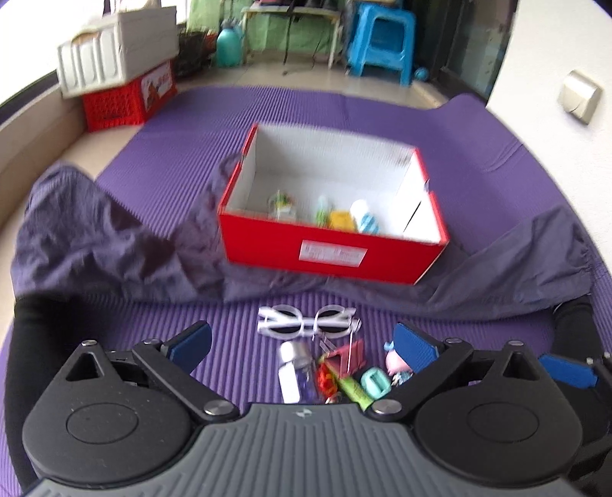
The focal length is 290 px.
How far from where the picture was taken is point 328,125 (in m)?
0.742

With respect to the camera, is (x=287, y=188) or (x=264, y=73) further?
(x=264, y=73)

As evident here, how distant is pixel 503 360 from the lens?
66 millimetres

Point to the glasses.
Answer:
(306, 323)

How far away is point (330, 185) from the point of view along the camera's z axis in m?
0.508

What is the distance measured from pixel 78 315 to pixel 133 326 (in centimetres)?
10.3

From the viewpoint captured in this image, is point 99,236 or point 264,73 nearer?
point 99,236

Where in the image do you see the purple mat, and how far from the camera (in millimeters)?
(344, 114), 807 millimeters

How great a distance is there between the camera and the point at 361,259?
35.4 cm

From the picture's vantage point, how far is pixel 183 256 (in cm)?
36.6

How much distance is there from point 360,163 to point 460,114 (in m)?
0.683

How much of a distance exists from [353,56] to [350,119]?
74.1 cm

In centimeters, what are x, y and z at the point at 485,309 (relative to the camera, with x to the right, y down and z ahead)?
(27.1, 8.5, 35.8)

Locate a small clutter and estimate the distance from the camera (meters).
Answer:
(337, 375), 0.287 meters

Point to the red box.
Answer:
[328, 256]

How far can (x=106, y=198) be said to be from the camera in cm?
30.5

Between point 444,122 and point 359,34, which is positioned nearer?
point 444,122

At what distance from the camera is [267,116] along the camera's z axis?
0.746m

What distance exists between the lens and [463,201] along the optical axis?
1.862 ft

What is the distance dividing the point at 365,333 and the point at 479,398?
30.6 centimetres

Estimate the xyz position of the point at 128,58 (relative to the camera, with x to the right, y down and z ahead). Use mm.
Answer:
(-478, -534, 535)
